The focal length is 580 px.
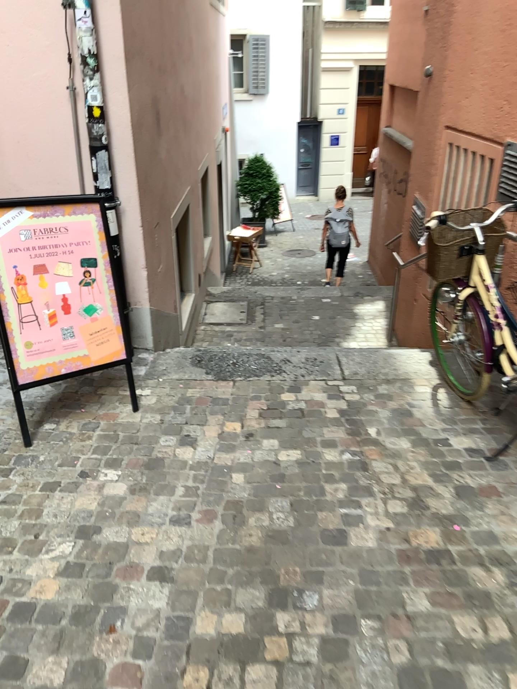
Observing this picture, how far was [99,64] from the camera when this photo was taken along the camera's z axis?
304 cm

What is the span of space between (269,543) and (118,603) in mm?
574

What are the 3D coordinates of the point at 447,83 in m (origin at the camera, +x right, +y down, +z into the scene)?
(1.39, -1.86, 4.23)

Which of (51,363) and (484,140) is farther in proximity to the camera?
(484,140)

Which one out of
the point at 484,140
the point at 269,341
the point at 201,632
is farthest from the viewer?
the point at 269,341

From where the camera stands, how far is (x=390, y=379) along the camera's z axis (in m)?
3.53

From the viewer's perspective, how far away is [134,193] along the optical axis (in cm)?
342

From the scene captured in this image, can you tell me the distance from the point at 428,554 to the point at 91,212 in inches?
87.3

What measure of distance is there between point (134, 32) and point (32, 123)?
0.80 meters

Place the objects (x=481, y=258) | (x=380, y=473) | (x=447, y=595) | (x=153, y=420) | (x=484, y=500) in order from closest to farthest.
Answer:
1. (x=447, y=595)
2. (x=484, y=500)
3. (x=380, y=473)
4. (x=481, y=258)
5. (x=153, y=420)

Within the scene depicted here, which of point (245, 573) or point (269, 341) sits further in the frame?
point (269, 341)

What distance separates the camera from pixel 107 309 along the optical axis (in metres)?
3.03

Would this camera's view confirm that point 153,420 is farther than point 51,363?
Yes

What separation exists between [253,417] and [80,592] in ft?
4.51

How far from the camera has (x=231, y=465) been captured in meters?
2.65

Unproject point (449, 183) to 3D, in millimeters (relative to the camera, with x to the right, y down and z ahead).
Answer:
(1395, -1118, 4180)

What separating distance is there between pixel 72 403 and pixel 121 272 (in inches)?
30.8

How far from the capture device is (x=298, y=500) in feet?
7.86

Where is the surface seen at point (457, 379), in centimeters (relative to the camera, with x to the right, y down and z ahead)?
(121, 26, 349)

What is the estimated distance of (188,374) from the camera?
3.63 meters

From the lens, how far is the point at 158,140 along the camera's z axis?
4.01 metres

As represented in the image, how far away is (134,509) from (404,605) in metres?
1.09

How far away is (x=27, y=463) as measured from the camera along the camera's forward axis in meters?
2.62
